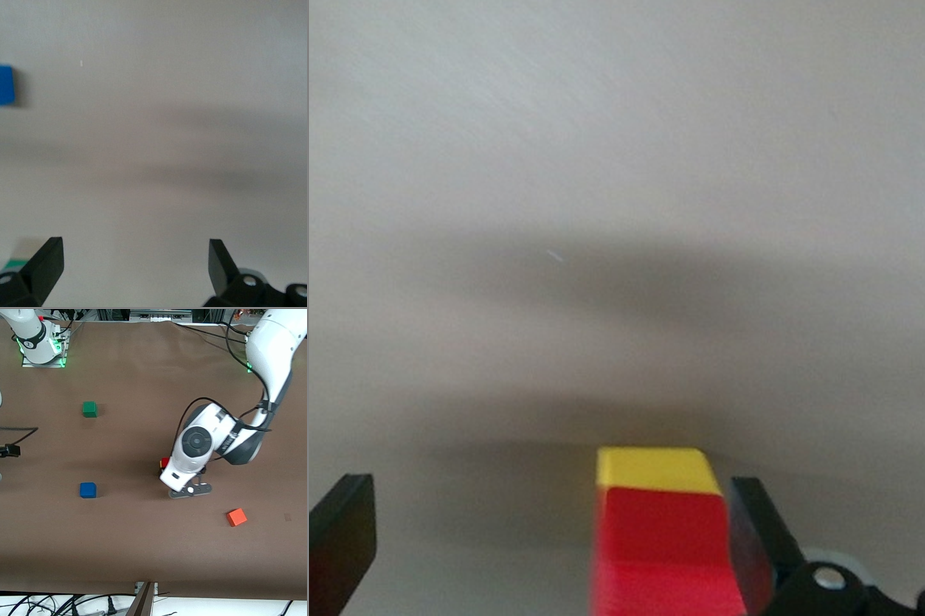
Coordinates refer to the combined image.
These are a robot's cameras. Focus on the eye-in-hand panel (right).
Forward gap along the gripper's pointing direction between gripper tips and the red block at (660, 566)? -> 4.1 cm
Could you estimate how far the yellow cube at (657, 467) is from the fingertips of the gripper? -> 11.7 cm
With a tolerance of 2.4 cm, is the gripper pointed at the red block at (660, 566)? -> no
